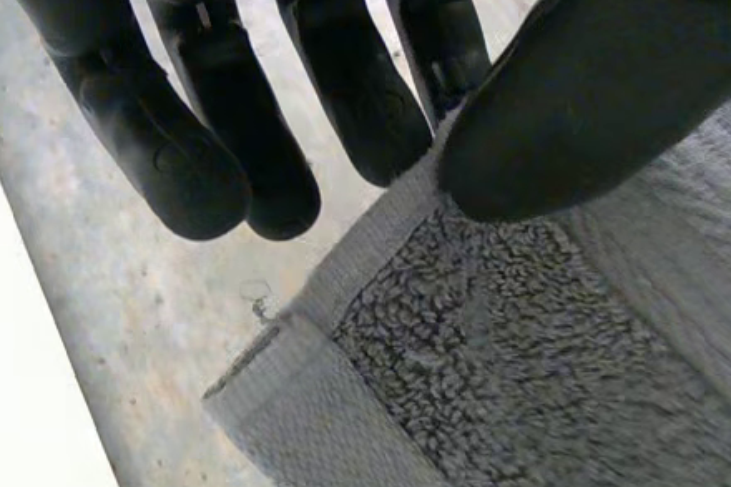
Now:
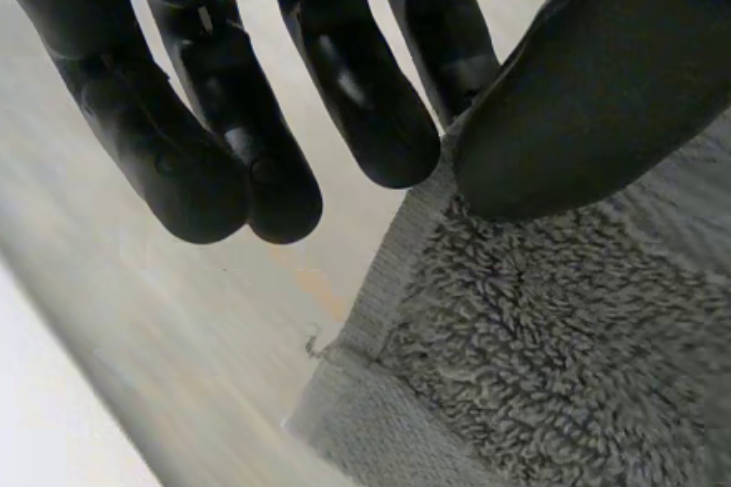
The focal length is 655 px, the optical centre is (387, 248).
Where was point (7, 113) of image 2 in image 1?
[77, 124]
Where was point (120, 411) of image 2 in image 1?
[111, 433]
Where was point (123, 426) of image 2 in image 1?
[111, 448]
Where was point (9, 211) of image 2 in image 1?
[56, 216]
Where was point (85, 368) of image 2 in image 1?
[89, 382]
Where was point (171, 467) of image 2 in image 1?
out of view
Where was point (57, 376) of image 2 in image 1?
[61, 384]
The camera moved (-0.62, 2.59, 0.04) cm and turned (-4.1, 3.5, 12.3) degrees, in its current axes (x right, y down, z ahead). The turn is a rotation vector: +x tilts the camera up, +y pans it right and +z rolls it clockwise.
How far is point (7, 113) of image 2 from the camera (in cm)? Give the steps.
In image 1: (77, 124)
Lens distortion: small
Without the rotation = (77, 124) rotated by (4.1, -3.5, -12.3) degrees = (-3, 147)
Shift in y = 147 - 113 = 34 px
Pixels from centre = 147 - 248 = -101 px
Depth = (focal length * move down - pixels from centre * move ahead) / shift = (655 * 2.59 - (-101) * 0.04) / 34 = (1696.45 - (-4.04)) / 34 = 1700.49 / 34 = 50.0 cm
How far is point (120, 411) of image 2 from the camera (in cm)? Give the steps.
In image 1: (111, 433)
Lens distortion: small
Without the rotation = (111, 433) rotated by (4.1, -3.5, -12.3) degrees = (111, 446)
Shift in y = 446 - 411 = 35 px
Pixels from centre = 446 - 248 = 198 px
Depth = (focal length * move down - pixels from centre * move ahead) / shift = (655 * 2.59 - 198 * 0.04) / 35 = (1696.45 - 7.92) / 35 = 1688.53 / 35 = 48.2 cm
